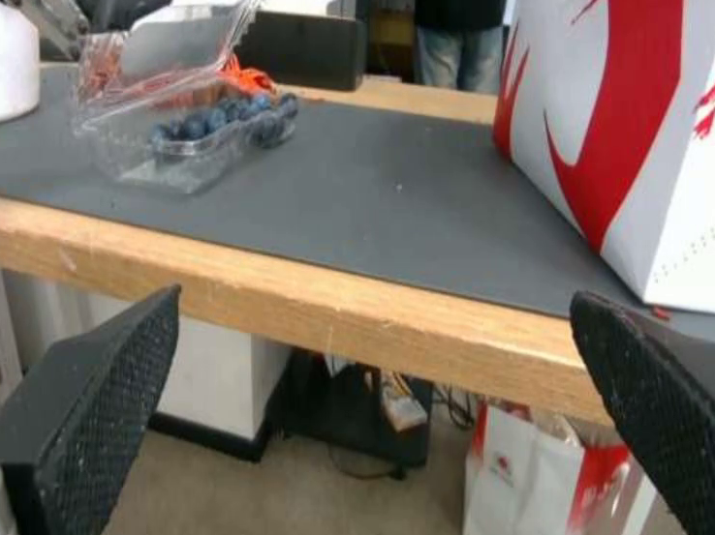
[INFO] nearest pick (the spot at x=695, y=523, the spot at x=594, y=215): the spot at x=695, y=523
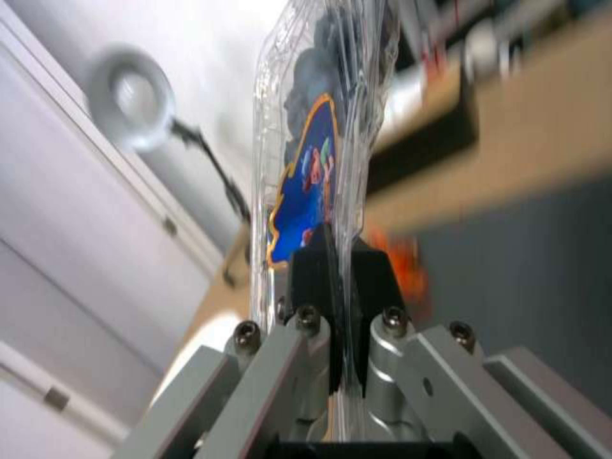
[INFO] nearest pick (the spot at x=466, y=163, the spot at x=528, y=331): the spot at x=528, y=331
